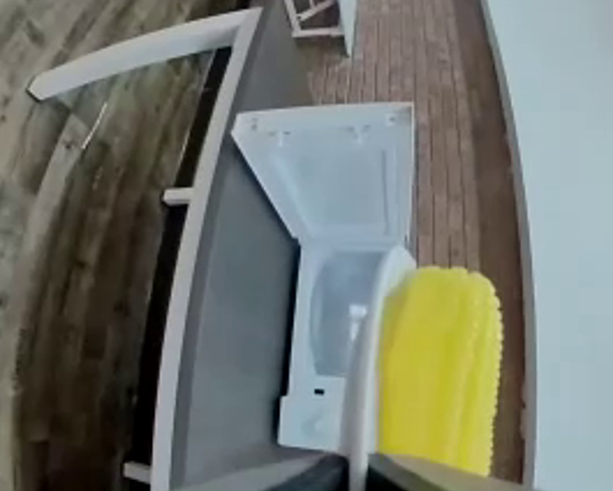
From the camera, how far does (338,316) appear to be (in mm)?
761

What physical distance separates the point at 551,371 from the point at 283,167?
952mm

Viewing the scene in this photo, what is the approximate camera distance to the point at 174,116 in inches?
60.90

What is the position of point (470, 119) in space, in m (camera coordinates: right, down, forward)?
(0.681, -0.555, 1.362)

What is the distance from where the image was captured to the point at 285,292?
724 mm

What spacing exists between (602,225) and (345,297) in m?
0.95

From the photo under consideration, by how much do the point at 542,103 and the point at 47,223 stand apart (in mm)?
1774

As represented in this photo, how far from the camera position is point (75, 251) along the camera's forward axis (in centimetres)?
105.2

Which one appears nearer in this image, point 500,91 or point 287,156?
point 287,156

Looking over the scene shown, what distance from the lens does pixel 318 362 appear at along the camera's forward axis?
0.72 m

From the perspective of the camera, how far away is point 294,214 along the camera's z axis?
66.0 cm

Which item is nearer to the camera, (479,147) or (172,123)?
(479,147)

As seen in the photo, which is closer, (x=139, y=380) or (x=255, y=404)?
(x=255, y=404)

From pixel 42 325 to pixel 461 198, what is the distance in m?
1.47

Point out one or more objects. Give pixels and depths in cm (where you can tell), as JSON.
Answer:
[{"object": "corn", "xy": [440, 376], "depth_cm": 12.7}, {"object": "plate", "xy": [359, 459]}]

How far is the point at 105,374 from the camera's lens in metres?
1.13

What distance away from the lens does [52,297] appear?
95.6 centimetres

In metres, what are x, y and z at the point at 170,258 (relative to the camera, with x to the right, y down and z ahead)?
(-0.575, 0.046, 1.450)
